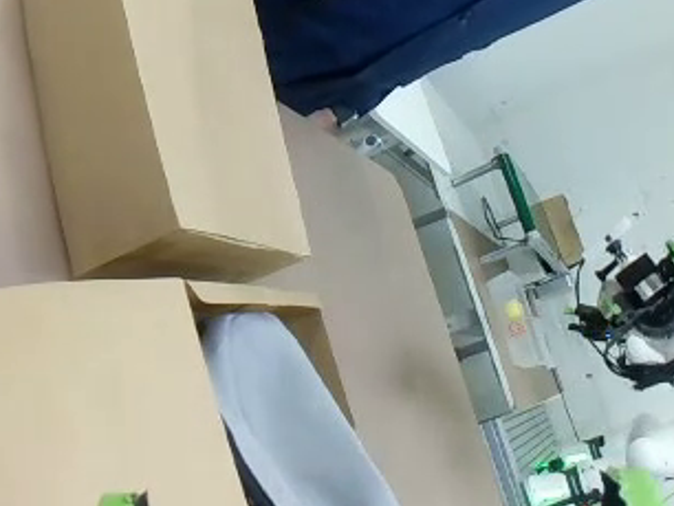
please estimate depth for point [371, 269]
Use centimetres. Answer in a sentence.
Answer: Measured from the camera, point [371, 269] is 101.8 cm away.
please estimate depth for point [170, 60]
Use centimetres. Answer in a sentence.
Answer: Measured from the camera, point [170, 60] is 50.2 cm away.
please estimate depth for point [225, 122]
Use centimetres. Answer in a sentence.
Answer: Measured from the camera, point [225, 122] is 54.4 cm away.
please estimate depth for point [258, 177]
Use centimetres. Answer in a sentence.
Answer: Measured from the camera, point [258, 177] is 56.1 cm away.
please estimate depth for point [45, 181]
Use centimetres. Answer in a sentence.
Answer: Measured from the camera, point [45, 181] is 48.1 cm away.
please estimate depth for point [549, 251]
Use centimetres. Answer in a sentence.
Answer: Measured from the camera, point [549, 251] is 255.6 cm away.
